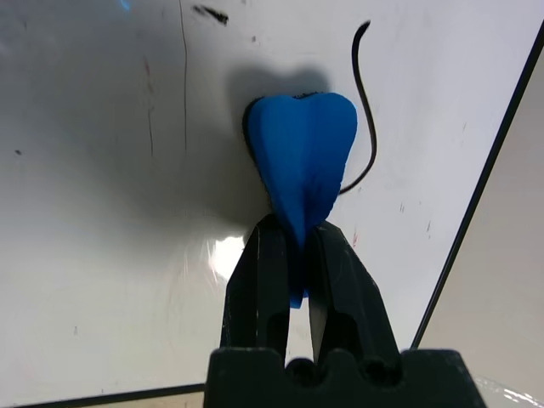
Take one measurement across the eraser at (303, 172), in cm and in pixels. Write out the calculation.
Physical size ≈ 4.3 cm
Opposite edges: (298, 97), (307, 233)
Size in pixels = √((307 − 298)² + (233 − 97)²) = 136 px
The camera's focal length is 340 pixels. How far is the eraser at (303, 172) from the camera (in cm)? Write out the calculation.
Depth = focal length × physical size / size in pixels = 340 × 4.3 / 136 = 10.8 cm
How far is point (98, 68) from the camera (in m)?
0.09
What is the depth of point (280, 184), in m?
0.11
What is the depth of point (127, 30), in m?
0.09
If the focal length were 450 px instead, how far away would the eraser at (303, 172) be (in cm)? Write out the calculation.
Depth = focal length × physical size / size in pixels = 450 × 4.3 / 136 = 14.2 cm
